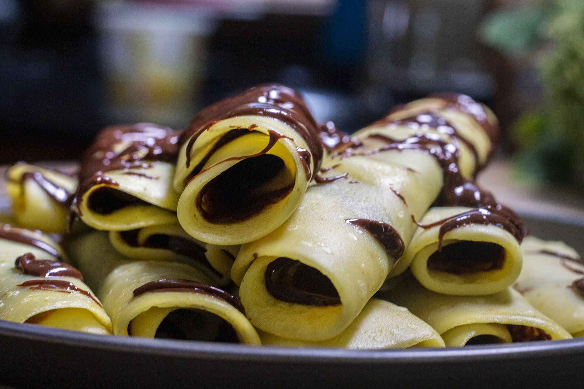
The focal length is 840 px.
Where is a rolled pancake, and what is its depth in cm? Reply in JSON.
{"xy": [349, 228], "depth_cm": 26.9}
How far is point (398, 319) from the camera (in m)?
0.27
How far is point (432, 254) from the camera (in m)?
0.29
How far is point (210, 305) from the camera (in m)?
0.26
